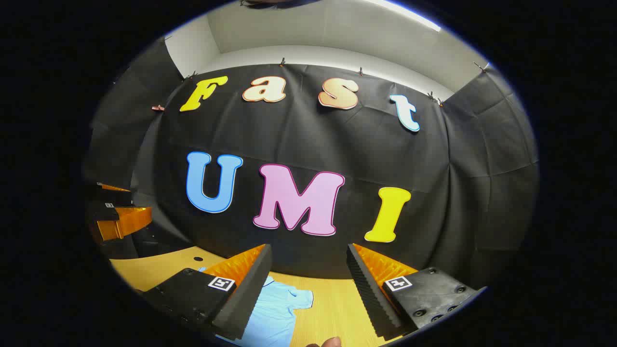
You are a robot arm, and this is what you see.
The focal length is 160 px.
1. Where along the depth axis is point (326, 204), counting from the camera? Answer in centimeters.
63.6 cm.
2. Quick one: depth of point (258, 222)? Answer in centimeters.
Around 62.8 cm.
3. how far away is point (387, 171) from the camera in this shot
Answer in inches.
That's 25.3 in.
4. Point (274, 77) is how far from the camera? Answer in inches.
Depth: 28.6 in.
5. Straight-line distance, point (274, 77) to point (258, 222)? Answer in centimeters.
Around 91.3 cm, point to point.
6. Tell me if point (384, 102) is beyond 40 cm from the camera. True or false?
True
